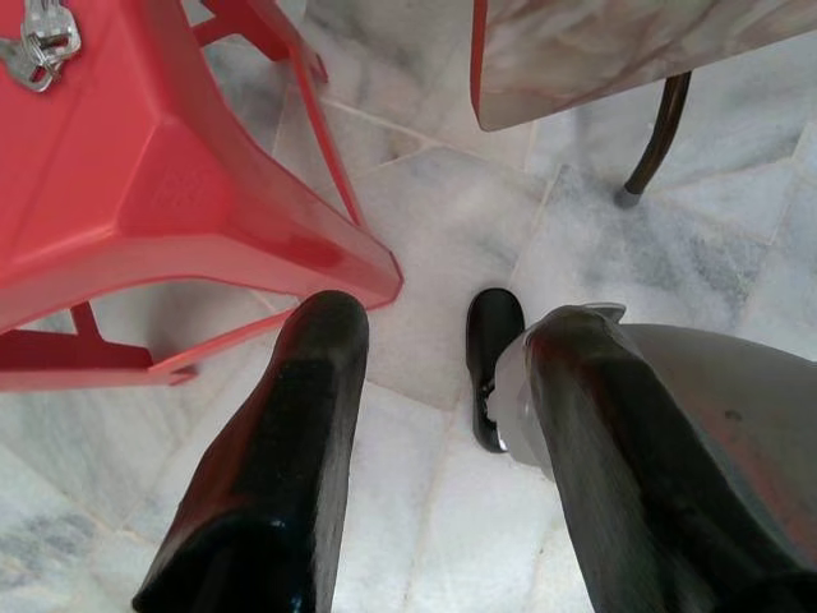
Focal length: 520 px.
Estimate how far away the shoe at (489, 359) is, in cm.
63.6
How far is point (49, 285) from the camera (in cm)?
24.3
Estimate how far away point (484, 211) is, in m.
0.65
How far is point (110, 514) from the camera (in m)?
0.69
